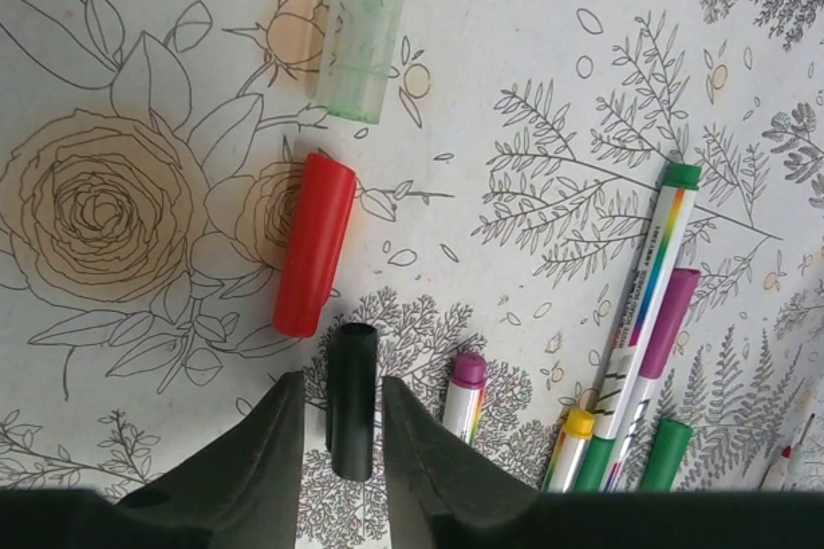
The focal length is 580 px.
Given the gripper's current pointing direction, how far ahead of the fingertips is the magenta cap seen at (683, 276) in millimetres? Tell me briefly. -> Still 58 millimetres.
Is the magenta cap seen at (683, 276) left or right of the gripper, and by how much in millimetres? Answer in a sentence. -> It comes to 118 millimetres to the right.
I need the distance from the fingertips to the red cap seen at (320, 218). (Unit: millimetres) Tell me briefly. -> 46 millimetres from the fingertips.
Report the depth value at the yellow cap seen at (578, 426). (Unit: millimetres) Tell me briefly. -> Depth: 206 millimetres.
